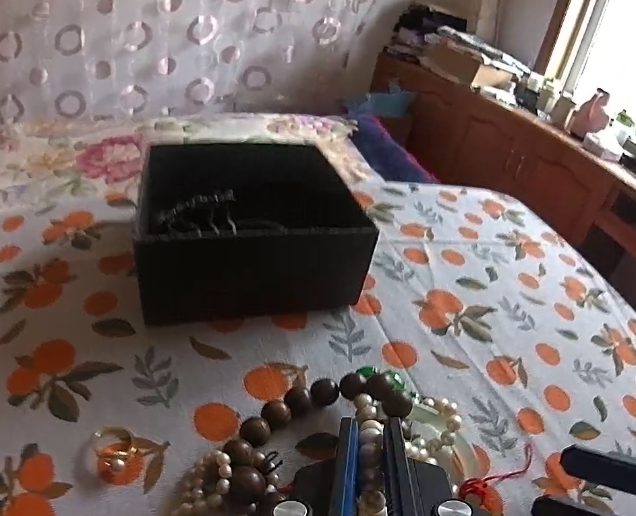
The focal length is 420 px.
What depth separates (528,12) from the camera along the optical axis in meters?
1.63

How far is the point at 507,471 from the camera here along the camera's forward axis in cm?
17.0

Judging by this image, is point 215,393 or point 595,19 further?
point 595,19

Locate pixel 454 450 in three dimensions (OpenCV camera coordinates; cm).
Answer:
(6.6, 9.2, 17.8)

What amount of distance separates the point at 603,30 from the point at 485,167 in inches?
39.29

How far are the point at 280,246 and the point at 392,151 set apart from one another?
1157 millimetres

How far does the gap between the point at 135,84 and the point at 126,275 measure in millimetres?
1894

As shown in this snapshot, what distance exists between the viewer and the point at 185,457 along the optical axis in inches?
6.15

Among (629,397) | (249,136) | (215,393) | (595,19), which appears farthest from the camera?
(595,19)

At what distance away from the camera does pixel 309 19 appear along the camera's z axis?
1.86 meters

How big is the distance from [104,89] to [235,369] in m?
1.99

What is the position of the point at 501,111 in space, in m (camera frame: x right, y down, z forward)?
(0.691, -0.604, 1.452)

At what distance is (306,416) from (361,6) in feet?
7.29

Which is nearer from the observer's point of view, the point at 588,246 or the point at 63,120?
the point at 588,246

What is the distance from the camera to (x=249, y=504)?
5.34 inches

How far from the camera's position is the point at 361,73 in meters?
2.13

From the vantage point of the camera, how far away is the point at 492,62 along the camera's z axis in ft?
5.00

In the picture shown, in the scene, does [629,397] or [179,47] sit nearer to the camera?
[629,397]

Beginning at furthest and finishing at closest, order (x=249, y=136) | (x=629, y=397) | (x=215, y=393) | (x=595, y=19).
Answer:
(x=595, y=19) > (x=249, y=136) > (x=629, y=397) > (x=215, y=393)

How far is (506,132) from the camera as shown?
4.724ft

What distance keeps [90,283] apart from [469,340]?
242 millimetres

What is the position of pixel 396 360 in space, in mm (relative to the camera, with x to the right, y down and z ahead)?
(43, 56, 223)

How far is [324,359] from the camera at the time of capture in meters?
0.21
